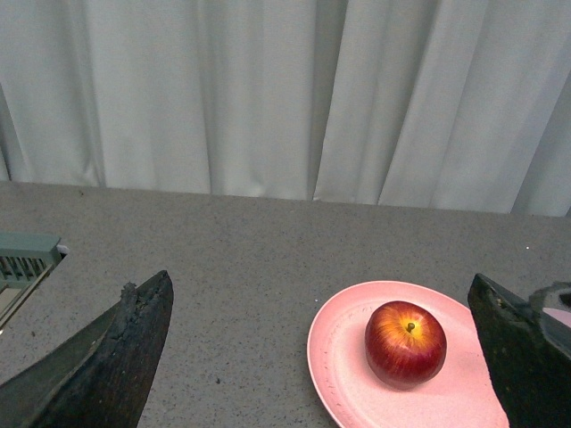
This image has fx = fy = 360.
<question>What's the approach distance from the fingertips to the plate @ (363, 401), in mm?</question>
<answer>I'd say 137 millimetres.</answer>
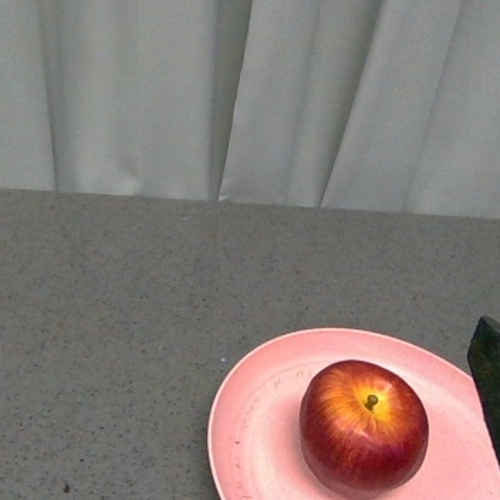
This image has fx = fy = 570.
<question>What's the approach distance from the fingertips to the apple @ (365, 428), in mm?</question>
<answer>I'd say 154 millimetres.</answer>
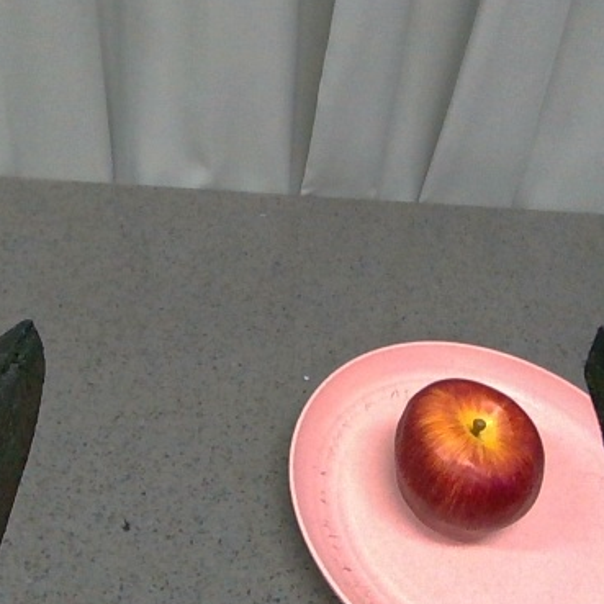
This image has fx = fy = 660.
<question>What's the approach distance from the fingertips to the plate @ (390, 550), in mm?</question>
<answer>I'd say 143 millimetres.</answer>
